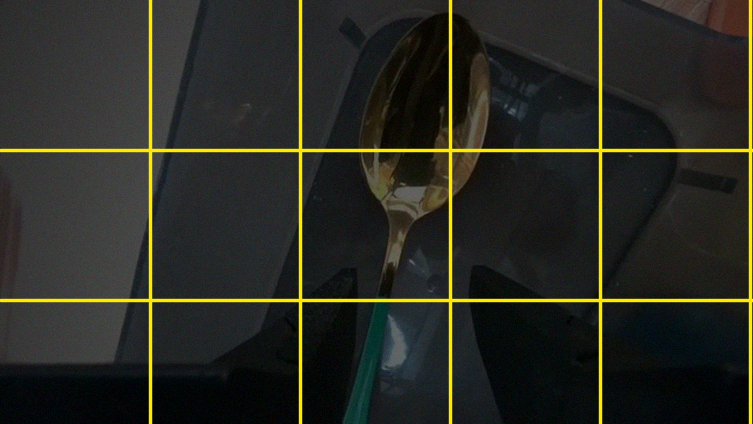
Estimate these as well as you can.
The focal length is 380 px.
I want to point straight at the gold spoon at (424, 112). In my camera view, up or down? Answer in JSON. {"value": "up"}
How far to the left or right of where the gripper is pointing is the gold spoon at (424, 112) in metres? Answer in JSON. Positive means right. {"right_m": 0.003}
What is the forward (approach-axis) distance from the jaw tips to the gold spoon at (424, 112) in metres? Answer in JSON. {"value_m": 0.025}
